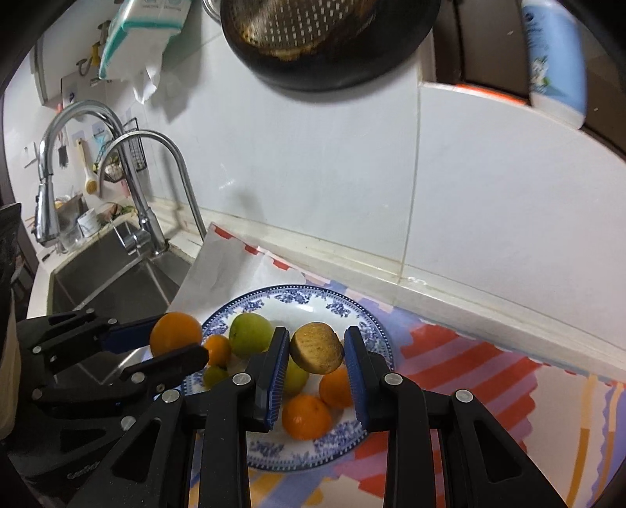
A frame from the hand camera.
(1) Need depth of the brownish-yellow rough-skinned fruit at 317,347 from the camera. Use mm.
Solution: The depth is 118 millimetres.
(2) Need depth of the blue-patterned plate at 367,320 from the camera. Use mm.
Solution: The depth is 262 millimetres.
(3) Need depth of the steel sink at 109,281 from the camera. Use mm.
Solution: The depth is 405 millimetres.
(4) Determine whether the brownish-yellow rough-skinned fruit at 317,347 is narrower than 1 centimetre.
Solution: nope
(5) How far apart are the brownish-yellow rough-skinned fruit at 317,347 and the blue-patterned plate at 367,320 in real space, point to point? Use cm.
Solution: I'd say 15.6 centimetres.
